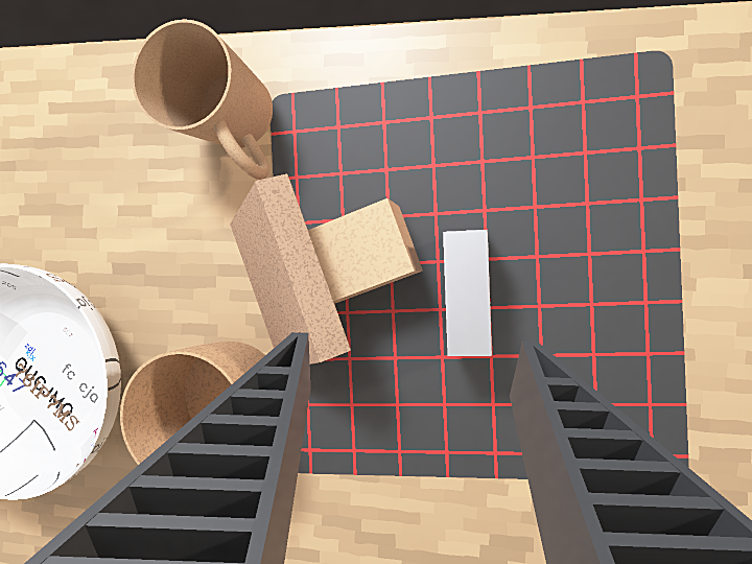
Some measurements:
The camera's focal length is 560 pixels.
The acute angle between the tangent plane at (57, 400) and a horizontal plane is 0°.
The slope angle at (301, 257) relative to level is 38°.
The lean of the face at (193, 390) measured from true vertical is 90°.
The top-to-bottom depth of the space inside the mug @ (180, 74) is 84 millimeters.
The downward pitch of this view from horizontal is 78°.
